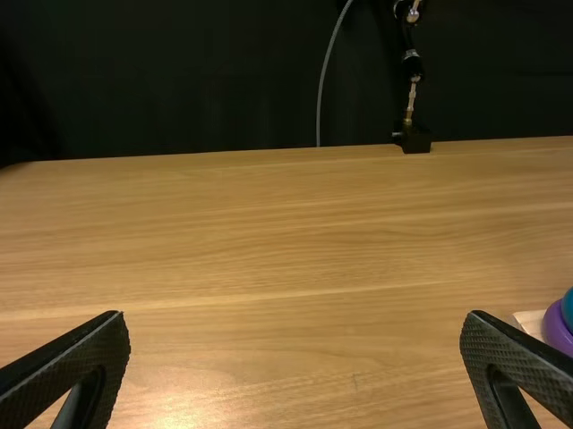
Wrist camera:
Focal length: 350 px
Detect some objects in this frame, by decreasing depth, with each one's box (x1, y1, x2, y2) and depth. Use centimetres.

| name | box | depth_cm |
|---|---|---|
| black metal clamp mount | [392, 0, 432, 154] | 57.8 |
| wooden board | [513, 309, 546, 342] | 25.8 |
| purple ring | [542, 299, 573, 357] | 23.3 |

